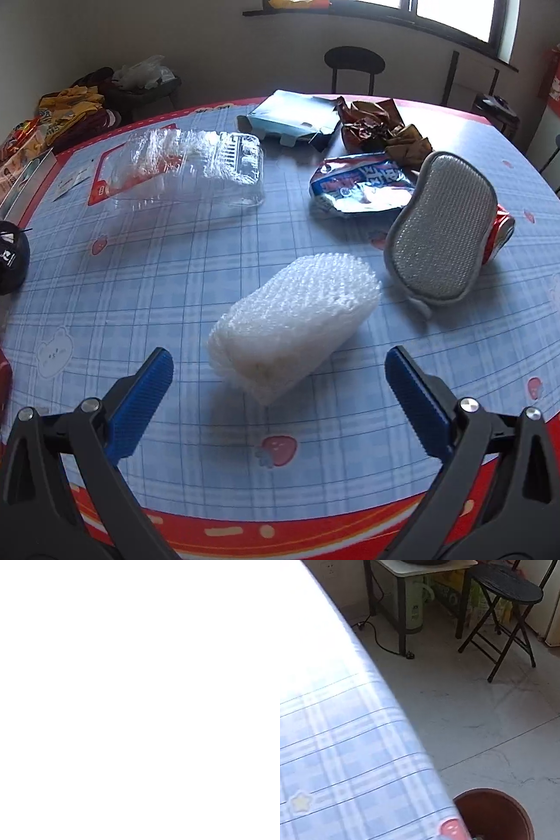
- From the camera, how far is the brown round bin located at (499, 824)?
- 74.6 centimeters, roughly.
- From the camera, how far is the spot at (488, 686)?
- 129.0 centimeters, roughly.
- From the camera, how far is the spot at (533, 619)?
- 152.8 centimeters, roughly.
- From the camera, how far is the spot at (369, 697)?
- 26.4 centimeters, roughly.
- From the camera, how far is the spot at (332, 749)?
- 23.0 centimeters, roughly.
